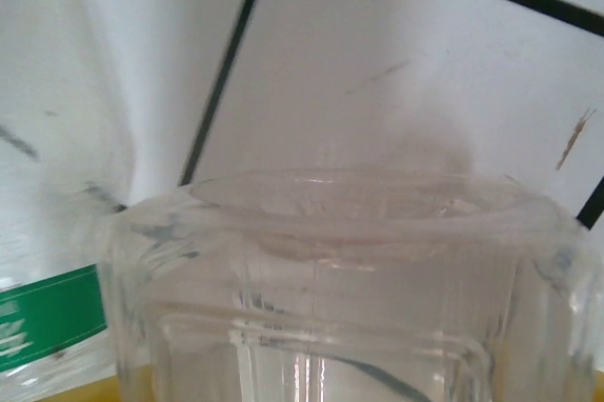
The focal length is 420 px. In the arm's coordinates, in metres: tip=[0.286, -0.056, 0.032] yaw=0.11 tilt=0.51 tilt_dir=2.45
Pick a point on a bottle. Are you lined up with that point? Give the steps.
Bottle: at (64, 141)
Going straight down, the gripper lands at: (373, 335)
Gap right in the image ≈ -0.107 m
Gap up in the image ≈ 0.057 m
Image right, in the arm's axes = (cos(yaw), sin(yaw)) = (cos(0.11), sin(0.11)) = (0.994, 0.110)
Image up, in the arm's axes = (-sin(yaw), cos(yaw)) = (-0.110, 0.994)
Move = gap right × image right + gap up × image up = -0.107 × (0.994, 0.110) + 0.057 × (-0.110, 0.994) = (-0.113, 0.045) m
Goal = tip + move = (0.286, -0.056) + (-0.113, 0.045) = (0.173, -0.011) m
Distance to move = √((-0.113)² + 0.045²) = 0.122 m
Lined up (within 0.02 m)? 0.122 ≥ 0.02, so no
